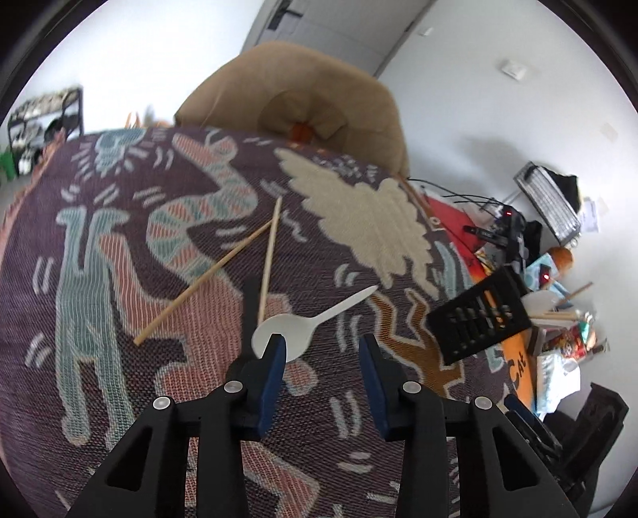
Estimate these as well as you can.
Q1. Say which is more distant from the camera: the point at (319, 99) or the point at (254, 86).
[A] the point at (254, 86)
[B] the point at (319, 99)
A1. B

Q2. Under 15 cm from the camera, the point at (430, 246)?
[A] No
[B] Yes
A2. A

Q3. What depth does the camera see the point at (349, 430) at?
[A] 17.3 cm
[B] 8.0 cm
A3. A

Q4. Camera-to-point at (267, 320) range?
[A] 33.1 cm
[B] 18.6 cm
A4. B

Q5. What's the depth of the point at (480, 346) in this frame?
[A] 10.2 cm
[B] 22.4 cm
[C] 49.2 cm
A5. B

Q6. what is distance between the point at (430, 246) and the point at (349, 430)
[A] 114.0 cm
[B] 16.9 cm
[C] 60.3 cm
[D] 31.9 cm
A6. D

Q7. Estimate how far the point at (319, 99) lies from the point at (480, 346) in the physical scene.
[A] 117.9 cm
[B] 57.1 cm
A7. B

